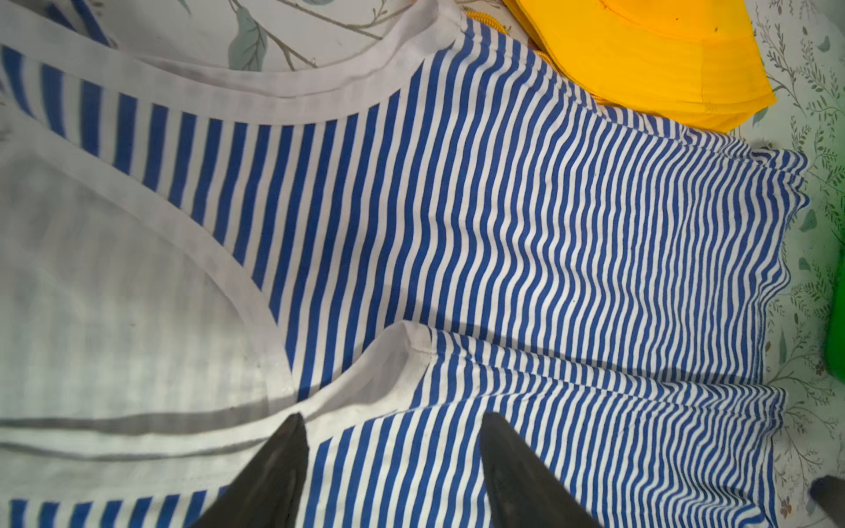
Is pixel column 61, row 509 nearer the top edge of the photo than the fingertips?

No.

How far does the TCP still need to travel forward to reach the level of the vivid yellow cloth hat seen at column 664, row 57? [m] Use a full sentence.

In the pointing direction, the distance still to close between the jaws and the vivid yellow cloth hat seen at column 664, row 57 is 0.169 m.

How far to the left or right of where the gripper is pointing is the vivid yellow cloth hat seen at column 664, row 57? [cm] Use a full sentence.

The side-to-side move that centers the gripper on the vivid yellow cloth hat seen at column 664, row 57 is 18.0 cm to the right.

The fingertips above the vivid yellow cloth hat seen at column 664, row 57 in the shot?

No.

